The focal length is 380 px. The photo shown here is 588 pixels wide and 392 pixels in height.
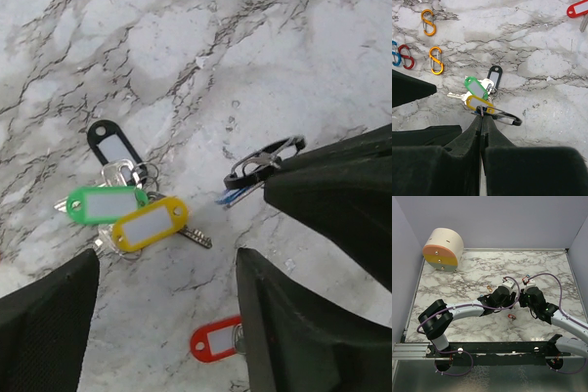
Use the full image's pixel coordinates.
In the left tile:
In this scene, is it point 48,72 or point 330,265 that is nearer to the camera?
point 48,72

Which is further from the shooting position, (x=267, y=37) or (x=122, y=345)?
(x=267, y=37)

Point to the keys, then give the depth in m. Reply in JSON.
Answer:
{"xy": [126, 204], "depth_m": 0.230}

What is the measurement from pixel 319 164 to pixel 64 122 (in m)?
0.168

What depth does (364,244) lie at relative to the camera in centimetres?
12.3

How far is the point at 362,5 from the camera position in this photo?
304 millimetres

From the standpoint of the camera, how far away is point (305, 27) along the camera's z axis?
0.944 ft

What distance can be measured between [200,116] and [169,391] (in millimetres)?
174

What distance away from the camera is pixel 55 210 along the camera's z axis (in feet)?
0.739

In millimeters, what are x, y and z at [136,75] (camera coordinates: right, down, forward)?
(-39, -78, 251)

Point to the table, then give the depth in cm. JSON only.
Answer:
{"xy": [310, 28], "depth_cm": 28.9}

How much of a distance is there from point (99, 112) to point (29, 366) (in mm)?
187

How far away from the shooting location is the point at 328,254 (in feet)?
0.866

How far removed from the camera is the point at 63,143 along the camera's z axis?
232 mm

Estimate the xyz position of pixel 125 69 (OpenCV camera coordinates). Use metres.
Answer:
(-0.046, -0.081, 0.249)

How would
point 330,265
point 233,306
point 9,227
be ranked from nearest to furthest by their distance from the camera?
point 9,227 < point 233,306 < point 330,265

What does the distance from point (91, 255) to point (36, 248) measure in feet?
0.343

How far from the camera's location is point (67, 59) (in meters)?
0.241

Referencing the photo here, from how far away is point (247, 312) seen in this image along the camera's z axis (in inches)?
4.93
